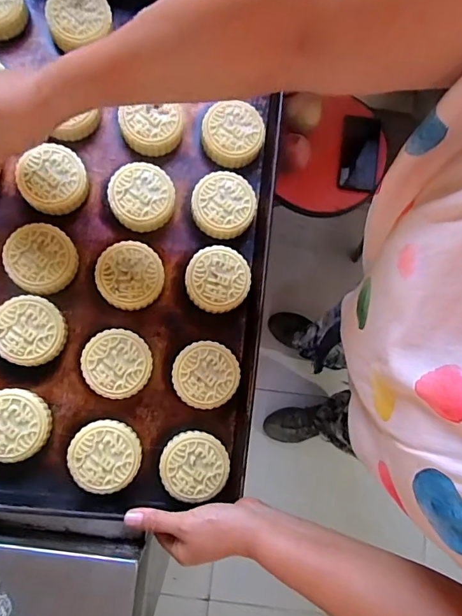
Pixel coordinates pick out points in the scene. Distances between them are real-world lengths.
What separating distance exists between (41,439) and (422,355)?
0.363m

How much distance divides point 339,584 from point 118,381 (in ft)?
0.907

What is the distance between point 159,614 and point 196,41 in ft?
6.279

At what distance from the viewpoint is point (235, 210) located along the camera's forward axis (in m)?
0.503

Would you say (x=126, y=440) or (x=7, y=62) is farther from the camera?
(x=7, y=62)

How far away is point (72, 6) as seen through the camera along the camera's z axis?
51.6 centimetres

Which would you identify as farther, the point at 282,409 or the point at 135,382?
the point at 282,409

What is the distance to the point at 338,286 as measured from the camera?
4.640 ft

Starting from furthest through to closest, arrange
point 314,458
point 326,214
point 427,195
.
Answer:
point 314,458 → point 326,214 → point 427,195

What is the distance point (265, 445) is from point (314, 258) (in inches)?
23.57

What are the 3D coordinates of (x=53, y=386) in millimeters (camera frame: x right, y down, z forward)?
(-192, 86, 471)

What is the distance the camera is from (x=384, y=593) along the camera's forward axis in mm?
344

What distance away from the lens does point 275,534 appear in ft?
1.274

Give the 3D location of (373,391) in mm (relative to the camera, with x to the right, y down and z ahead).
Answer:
(106, 64, 331)

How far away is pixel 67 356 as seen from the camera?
1.567ft

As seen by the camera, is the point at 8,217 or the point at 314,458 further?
the point at 314,458

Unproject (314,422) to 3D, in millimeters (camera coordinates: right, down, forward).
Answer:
(221, 307, 1167)

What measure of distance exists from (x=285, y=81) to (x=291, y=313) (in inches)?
40.99

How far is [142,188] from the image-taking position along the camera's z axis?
49.1 centimetres

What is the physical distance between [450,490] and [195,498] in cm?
27.0

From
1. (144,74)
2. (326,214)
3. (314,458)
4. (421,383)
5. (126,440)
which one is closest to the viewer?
(421,383)

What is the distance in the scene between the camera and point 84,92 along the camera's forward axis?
360mm

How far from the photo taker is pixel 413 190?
33.5 centimetres
